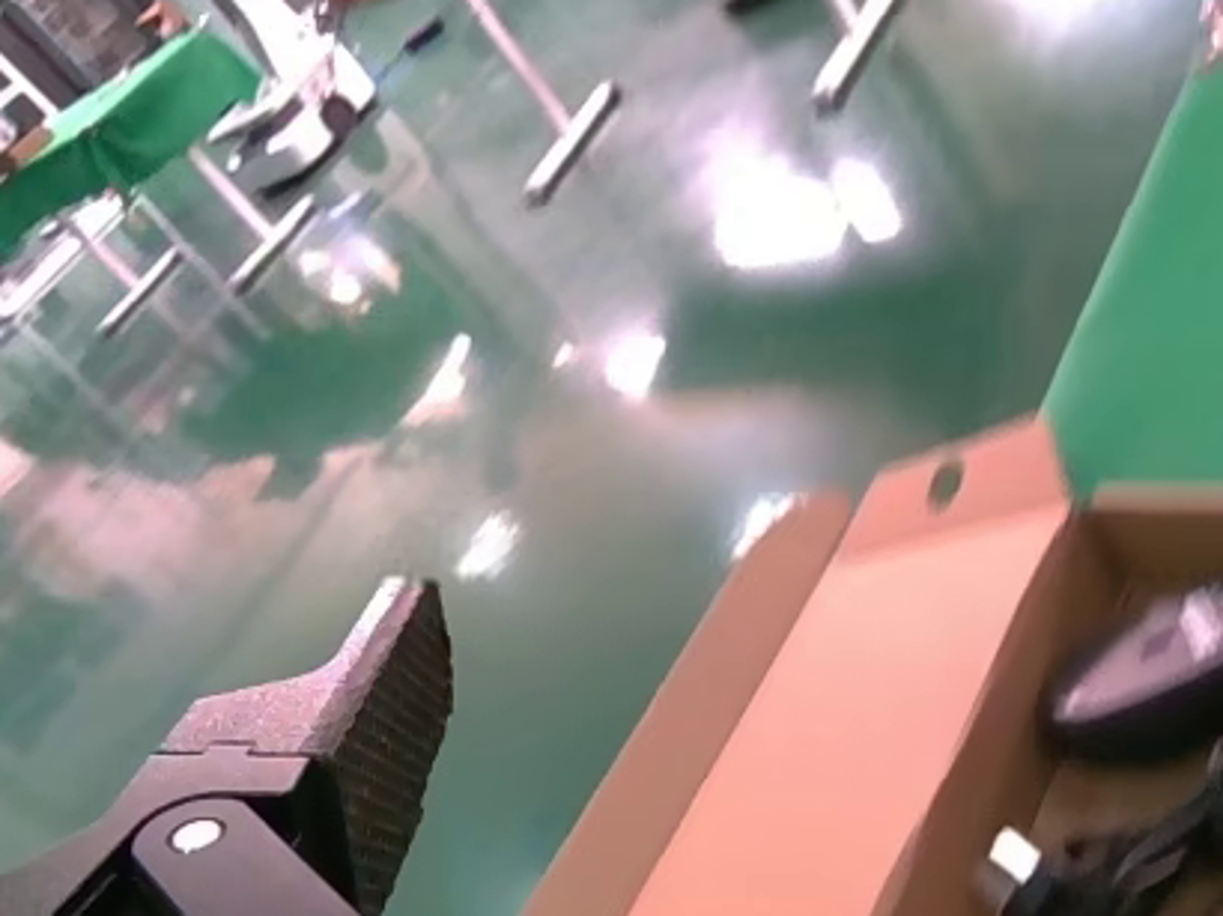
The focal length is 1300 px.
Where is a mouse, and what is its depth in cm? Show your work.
Location: (1164, 663)
Endpoints: (1132, 618), (1218, 724)
Size in the image = √((1218 − 1132)² + (724 − 618)²) = 136 px
Real size ≈ 5.2 cm
Depth = focal length × real size ÷ size in the image = 1300 × 5.2 ÷ 136 = 49.7 cm
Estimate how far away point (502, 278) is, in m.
3.221
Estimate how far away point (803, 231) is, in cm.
259.7
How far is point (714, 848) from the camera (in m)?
0.556
